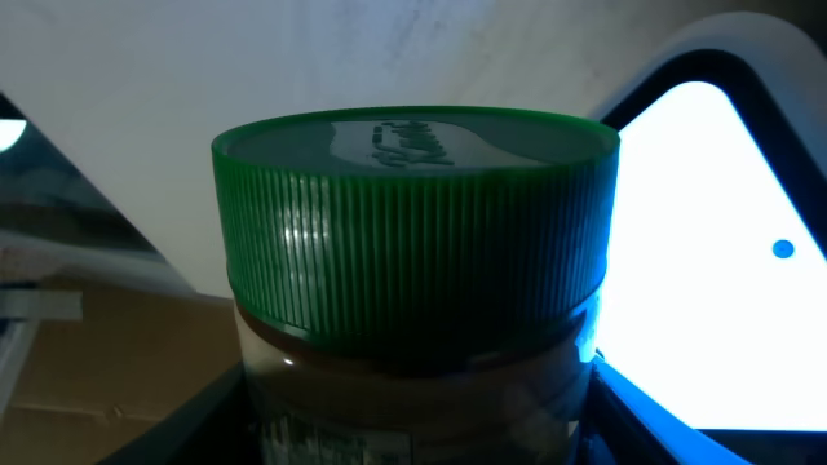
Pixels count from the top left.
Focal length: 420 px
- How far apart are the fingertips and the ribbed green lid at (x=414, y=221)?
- The fingertips are 5.6 cm from the ribbed green lid at (x=414, y=221).
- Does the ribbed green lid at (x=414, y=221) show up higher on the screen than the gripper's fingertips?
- Yes.
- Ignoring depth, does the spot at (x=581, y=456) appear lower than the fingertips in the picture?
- Yes.
